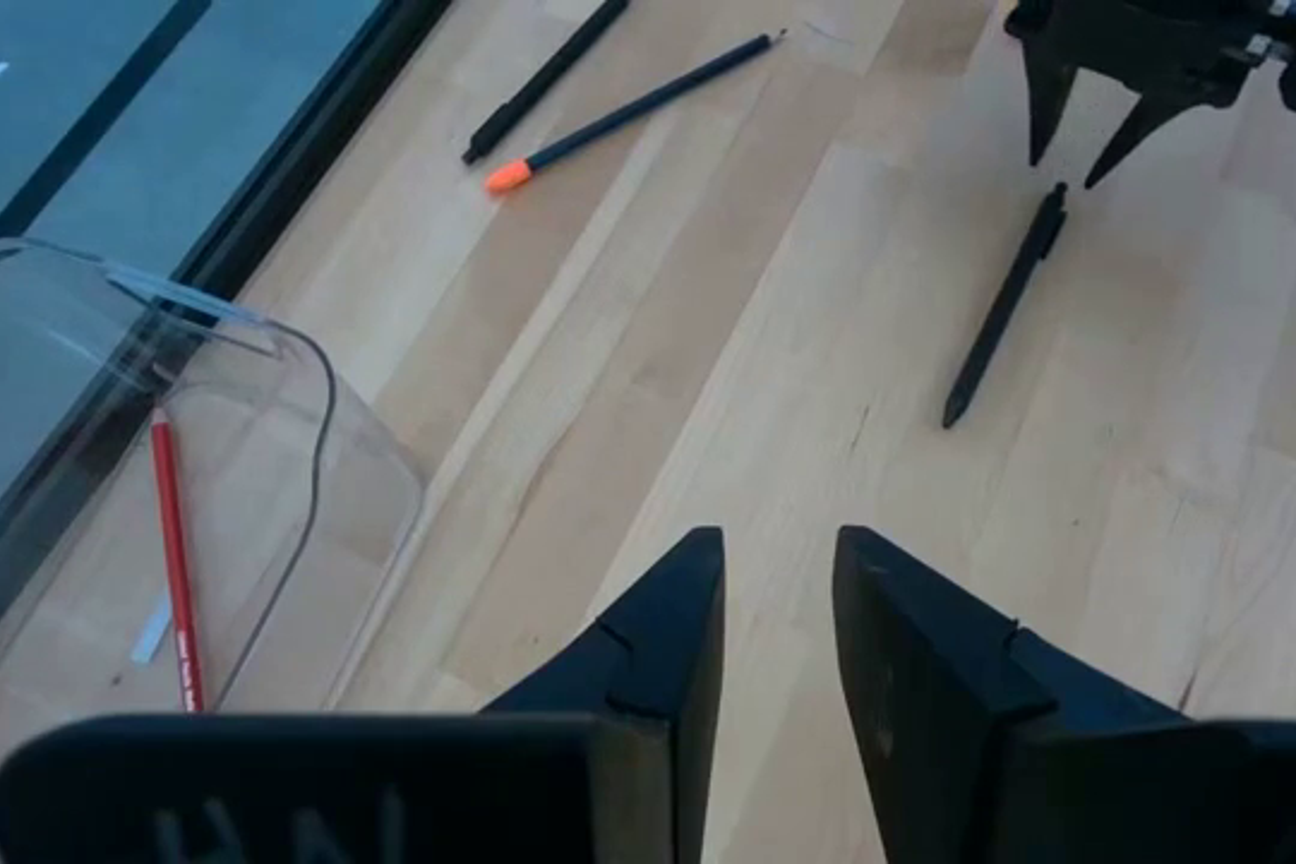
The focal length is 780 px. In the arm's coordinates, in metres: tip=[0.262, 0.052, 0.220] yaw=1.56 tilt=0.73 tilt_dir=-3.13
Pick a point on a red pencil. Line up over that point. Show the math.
Red pencil: pixel (164, 459)
Spot straight below the gripper: (745, 692)
Error right in the picture ≈ -0.273 m
Error up in the picture ≈ 0.103 m
Picture right, in the arm's axes = (cos(yaw), sin(yaw)) = (cos(1.56), sin(1.56)) = (0.011, 1.000)
Picture up, in the arm's axes = (-sin(yaw), cos(yaw)) = (-1.000, 0.011)
Move = error right × picture right + error up × picture up = -0.273 × (0.011, 1.000) + 0.103 × (-1.000, 0.011) = (-0.106, -0.272) m
New position = tip + move = (0.262, 0.052) + (-0.106, -0.272) = (0.156, -0.220) m
Distance to move = √((-0.106)² + (-0.272)²) = 0.292 m
Lined up to begin with (within 0.02 m)? 0.292 ≥ 0.02, so no
